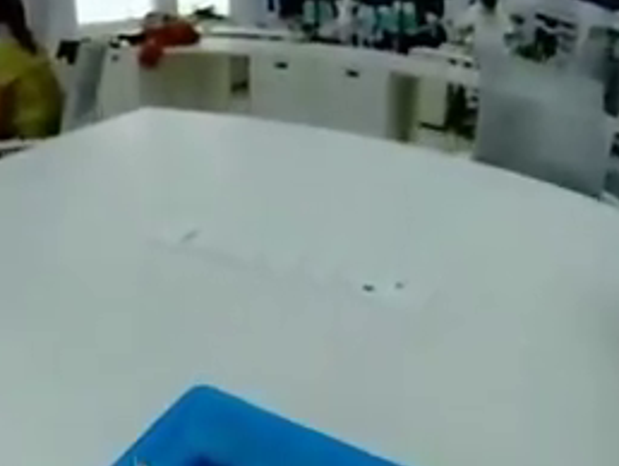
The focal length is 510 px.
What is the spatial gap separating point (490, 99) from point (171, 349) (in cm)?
138.3

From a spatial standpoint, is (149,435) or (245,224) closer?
(149,435)

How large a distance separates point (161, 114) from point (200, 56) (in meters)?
2.13

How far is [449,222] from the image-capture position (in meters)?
0.66

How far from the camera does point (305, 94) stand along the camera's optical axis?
267.1 centimetres

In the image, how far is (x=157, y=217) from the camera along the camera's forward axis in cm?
58.3

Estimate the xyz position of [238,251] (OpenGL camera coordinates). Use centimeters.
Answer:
(-7.3, -1.9, -52.2)

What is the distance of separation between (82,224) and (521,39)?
17.250ft

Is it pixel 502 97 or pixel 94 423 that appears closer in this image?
pixel 94 423

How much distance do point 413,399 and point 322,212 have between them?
326 millimetres

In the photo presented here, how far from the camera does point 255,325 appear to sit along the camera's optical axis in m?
0.41

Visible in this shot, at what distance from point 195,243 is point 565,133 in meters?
1.31

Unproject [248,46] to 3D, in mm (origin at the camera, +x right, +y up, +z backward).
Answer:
(-300, 1095, -2850)

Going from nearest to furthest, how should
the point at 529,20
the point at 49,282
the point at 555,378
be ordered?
the point at 555,378 < the point at 49,282 < the point at 529,20

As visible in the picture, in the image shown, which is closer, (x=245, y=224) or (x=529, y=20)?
(x=245, y=224)

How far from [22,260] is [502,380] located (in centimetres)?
47.3

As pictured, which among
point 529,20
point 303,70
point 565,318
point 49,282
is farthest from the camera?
point 529,20

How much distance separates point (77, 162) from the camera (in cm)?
76.4

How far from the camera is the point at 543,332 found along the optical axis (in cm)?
45.1

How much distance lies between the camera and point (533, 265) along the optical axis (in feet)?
1.90

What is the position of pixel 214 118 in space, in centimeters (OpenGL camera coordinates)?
(-19.2, 24.5, -105.8)

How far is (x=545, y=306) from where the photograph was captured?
49.6 cm

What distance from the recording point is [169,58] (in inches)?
115.10
